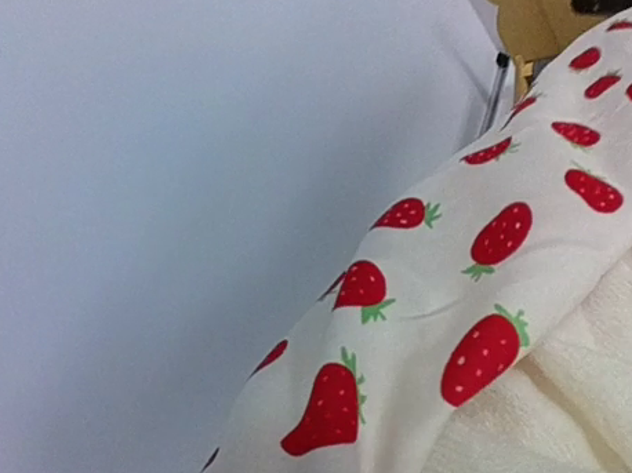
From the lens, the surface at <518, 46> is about 687 millimetres away.
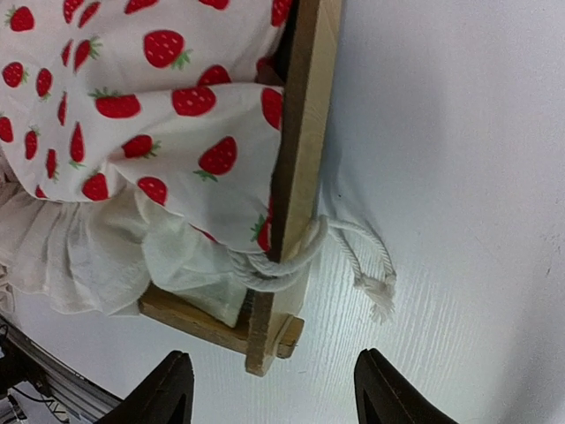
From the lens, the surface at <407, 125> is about 207 millimetres away.
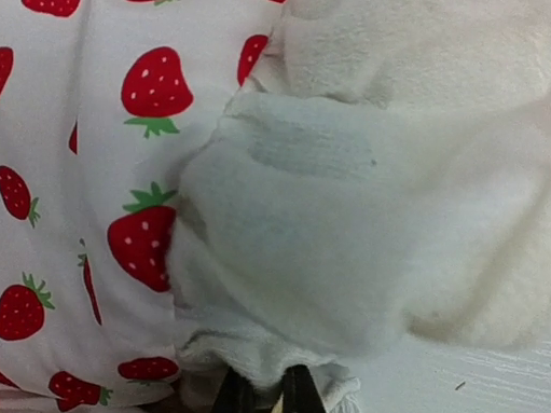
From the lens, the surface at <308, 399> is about 75 millimetres away.
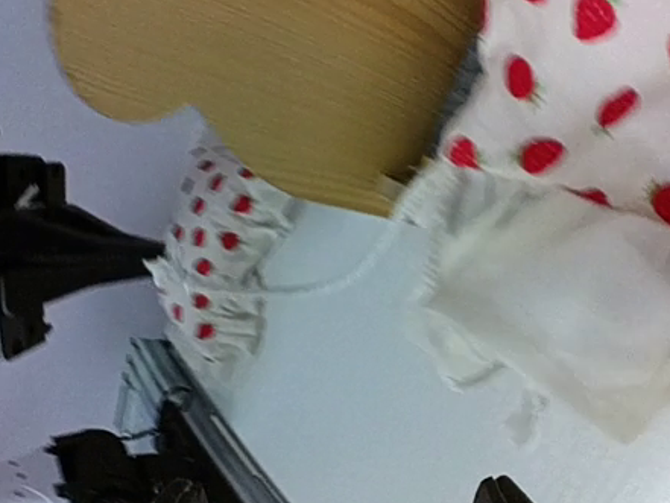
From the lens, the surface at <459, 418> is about 306 millimetres away.
